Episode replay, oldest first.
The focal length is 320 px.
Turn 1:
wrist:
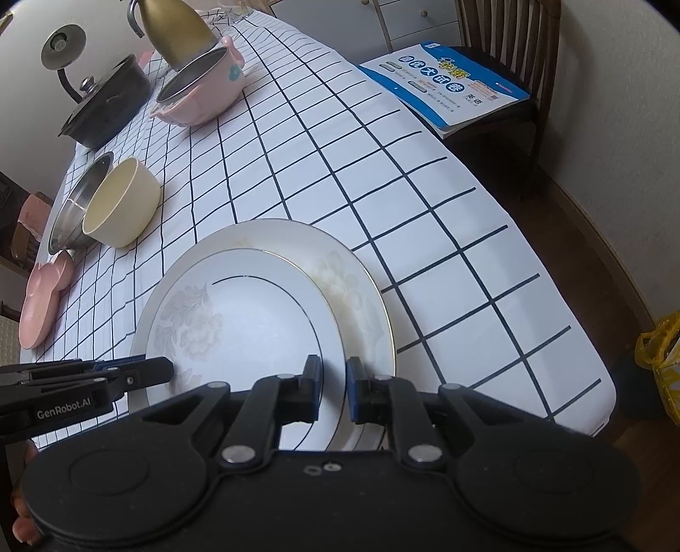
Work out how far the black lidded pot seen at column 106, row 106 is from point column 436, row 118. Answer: 76cm
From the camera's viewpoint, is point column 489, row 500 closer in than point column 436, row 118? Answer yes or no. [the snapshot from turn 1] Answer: yes
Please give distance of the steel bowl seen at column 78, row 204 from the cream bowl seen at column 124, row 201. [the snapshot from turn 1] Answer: 28cm
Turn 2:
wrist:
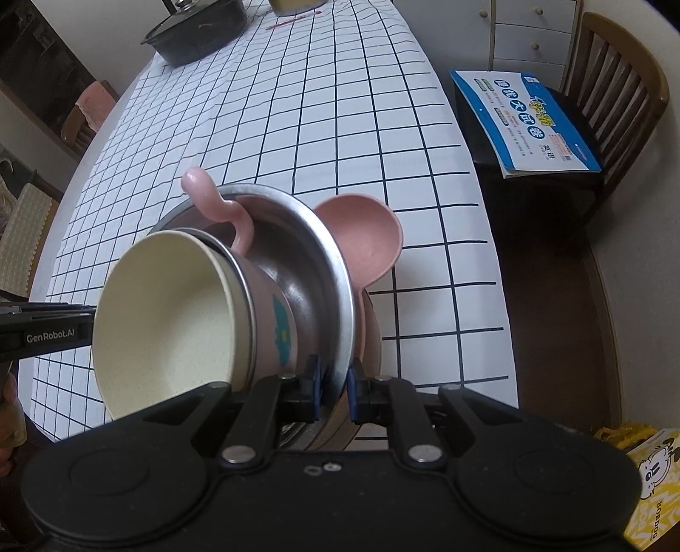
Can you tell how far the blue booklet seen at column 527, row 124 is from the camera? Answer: 61cm
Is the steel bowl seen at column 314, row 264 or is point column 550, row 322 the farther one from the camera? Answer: point column 550, row 322
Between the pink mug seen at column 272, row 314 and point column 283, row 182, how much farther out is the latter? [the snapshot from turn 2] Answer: 19cm
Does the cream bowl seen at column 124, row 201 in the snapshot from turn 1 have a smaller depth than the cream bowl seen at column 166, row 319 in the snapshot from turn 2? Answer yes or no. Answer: no
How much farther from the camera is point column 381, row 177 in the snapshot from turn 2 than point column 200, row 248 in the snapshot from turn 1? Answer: 10cm
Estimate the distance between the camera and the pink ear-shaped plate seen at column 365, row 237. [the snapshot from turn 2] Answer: 21cm
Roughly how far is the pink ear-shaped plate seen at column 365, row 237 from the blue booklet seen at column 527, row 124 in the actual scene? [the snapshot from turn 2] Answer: 72cm
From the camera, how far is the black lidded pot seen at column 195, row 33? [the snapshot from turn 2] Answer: 49cm
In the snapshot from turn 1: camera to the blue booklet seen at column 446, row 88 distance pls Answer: 64cm
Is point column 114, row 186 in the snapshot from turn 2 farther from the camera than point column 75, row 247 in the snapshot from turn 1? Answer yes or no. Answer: yes
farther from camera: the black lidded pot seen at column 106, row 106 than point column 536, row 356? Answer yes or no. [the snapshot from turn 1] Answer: yes
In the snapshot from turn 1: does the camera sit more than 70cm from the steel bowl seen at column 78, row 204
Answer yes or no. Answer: no
